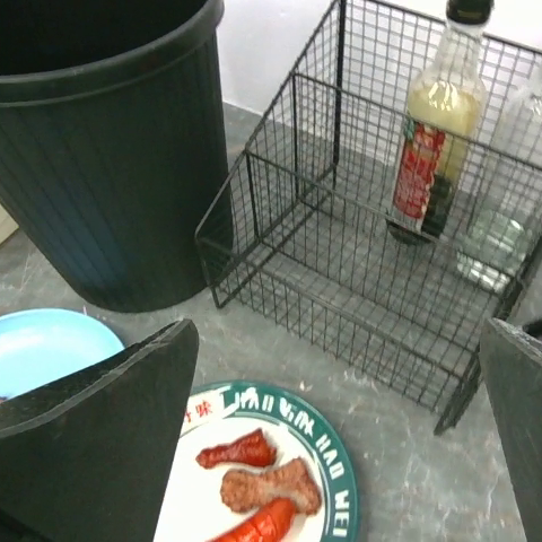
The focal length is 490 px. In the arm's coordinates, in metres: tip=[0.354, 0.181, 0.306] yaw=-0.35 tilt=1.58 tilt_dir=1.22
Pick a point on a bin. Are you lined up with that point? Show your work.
Bin: at (92, 136)
Going straight down, the gripper lands at: (325, 540)
Gap right in the picture ≈ -0.158 m
Gap up in the picture ≈ 0.187 m
Picture right, in the arm's axes = (cos(yaw), sin(yaw)) = (cos(-0.35), sin(-0.35)) = (0.939, -0.343)
Picture up, in the arm's axes = (-sin(yaw), cos(yaw)) = (0.343, 0.939)
Move = gap right × picture right + gap up × picture up = -0.158 × (0.939, -0.343) + 0.187 × (0.343, 0.939) = (-0.084, 0.230) m
New position = tip + move = (0.354, 0.181) + (-0.084, 0.230) = (0.270, 0.411) m
Length of the move = √((-0.084)² + 0.230²) = 0.245 m
Lined up (within 0.02 m)? 0.245 ≥ 0.02, so no
